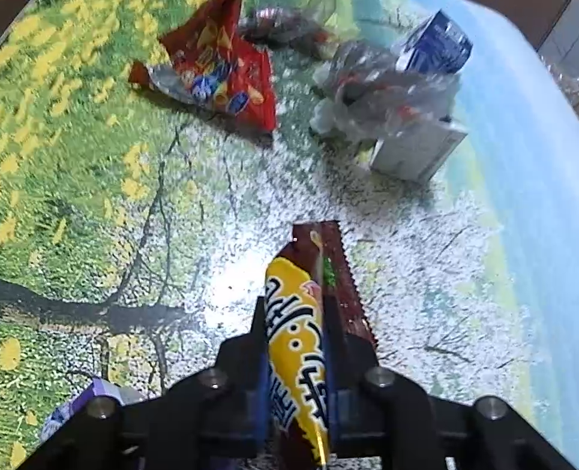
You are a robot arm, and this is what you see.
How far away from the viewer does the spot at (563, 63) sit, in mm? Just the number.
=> 785
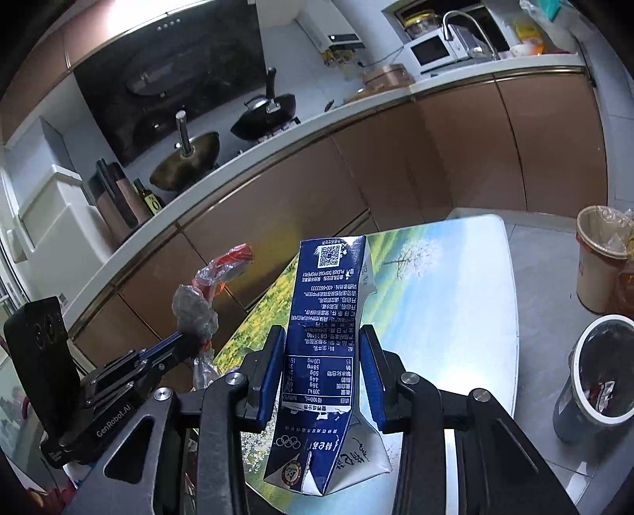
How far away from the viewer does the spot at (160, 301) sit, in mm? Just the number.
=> 581
